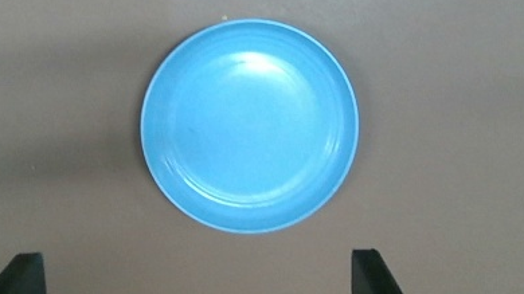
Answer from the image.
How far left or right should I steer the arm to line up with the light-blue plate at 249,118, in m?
right: 0.029 m
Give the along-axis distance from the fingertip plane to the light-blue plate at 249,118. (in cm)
~31.6 cm
